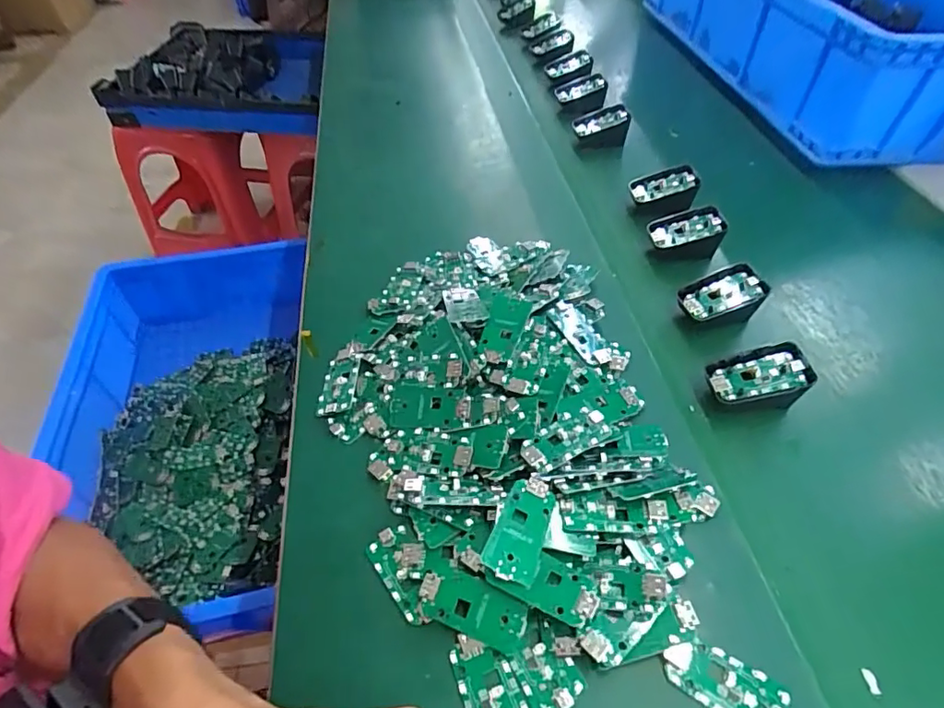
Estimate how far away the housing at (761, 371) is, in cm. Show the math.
Endpoints: (710, 394), (813, 367)
Actual size ≈ 8.2 cm
Size in pixels = √((813 − 710)² + (394 − 367)²) = 106 px
Focal length ≈ 530 px
Depth = focal length × actual size ÷ size in pixels = 530 × 8.2 ÷ 106 = 41.0 cm
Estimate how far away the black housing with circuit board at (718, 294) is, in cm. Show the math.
Endpoints: (687, 317), (764, 281)
Actual size ≈ 7.7 cm
Size in pixels = √((764 − 687)² + (317 − 281)²) = 85 px
Depth = focal length × actual size ÷ size in pixels = 530 × 7.7 ÷ 85 = 48.0 cm
